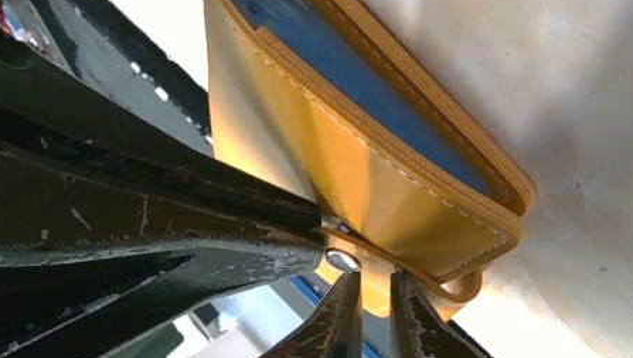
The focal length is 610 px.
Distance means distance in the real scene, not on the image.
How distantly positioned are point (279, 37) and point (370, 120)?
22mm

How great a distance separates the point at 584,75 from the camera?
7.9cm

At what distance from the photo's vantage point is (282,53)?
110 millimetres

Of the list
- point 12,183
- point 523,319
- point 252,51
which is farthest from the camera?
point 523,319

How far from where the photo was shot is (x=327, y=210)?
14.3cm

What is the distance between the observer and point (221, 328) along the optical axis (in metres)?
0.723

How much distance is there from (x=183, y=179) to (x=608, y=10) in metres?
0.081

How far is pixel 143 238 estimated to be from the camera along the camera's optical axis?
0.107m

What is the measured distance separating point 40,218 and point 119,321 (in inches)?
2.02

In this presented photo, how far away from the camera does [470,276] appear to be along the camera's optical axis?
0.427ft

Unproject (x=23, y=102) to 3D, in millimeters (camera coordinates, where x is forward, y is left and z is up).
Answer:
(99, 44, 12)

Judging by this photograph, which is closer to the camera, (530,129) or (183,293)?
(530,129)

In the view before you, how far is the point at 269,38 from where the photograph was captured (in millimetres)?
110

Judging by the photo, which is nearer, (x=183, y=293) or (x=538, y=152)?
(x=538, y=152)

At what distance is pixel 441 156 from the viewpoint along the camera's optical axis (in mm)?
107

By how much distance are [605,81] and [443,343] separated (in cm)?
4.7

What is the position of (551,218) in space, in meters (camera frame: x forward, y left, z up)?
(0.105, -0.042, -0.007)

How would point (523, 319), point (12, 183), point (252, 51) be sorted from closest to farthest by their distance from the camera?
point (12, 183), point (252, 51), point (523, 319)

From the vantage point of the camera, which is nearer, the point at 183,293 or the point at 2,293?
the point at 2,293

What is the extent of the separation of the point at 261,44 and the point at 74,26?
0.249m

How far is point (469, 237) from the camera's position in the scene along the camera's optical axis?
0.109m

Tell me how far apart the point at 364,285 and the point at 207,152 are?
13.9 cm

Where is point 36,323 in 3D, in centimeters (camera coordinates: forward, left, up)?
(11.7, 5.0, -2.6)
